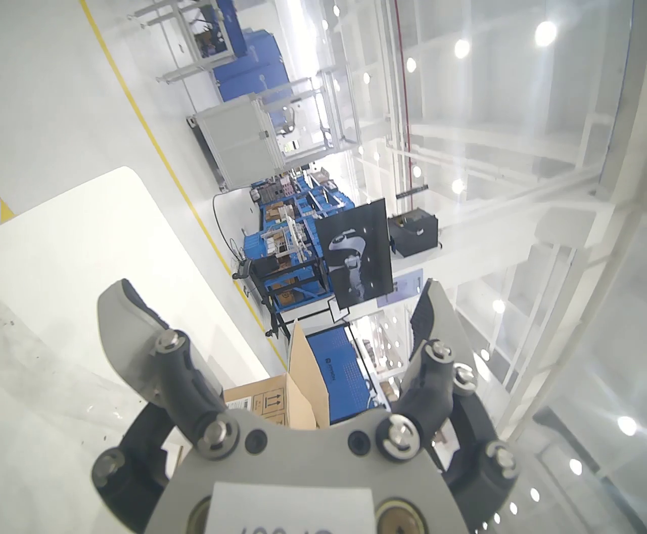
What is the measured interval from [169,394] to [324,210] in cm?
413.9

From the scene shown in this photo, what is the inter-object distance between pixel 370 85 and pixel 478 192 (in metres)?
3.15

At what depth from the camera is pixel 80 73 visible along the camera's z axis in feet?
4.12

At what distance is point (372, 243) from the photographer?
112.94 inches

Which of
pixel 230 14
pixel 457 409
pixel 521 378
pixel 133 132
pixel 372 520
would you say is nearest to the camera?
pixel 372 520

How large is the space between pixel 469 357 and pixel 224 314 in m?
0.58

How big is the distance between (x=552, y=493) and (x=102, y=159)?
22.757 feet

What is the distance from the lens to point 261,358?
2667mm

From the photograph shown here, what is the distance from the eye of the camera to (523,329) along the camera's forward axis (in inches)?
152.37

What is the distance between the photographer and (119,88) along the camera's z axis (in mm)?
1645

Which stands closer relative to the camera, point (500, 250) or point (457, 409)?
point (457, 409)

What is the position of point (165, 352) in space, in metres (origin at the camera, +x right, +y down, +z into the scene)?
(-0.043, 0.024, 0.071)

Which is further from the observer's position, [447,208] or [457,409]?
[447,208]

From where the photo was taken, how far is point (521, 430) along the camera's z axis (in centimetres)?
413.2

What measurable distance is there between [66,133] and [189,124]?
2161 mm

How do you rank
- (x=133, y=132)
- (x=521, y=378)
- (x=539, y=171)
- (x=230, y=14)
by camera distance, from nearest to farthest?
(x=133, y=132) < (x=230, y=14) < (x=539, y=171) < (x=521, y=378)

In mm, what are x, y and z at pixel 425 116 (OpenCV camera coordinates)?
(2134, -2847, 4320)

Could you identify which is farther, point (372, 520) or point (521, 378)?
point (521, 378)

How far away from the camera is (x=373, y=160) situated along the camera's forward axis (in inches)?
214.80

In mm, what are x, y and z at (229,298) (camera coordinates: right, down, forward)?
(-784, 268, 2378)

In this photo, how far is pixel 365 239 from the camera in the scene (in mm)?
2815

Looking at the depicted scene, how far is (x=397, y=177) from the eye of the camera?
5113 mm

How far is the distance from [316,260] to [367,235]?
673mm
